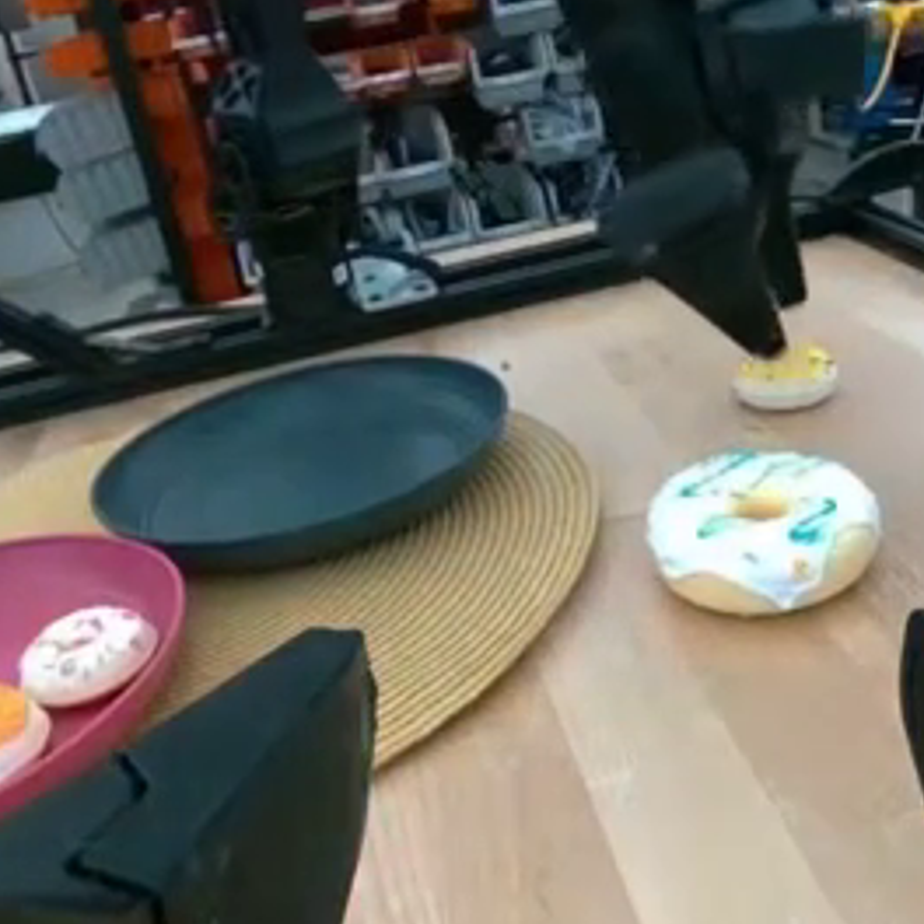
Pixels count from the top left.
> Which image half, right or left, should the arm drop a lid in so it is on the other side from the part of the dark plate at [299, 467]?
Right
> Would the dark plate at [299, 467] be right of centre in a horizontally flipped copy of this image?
Yes
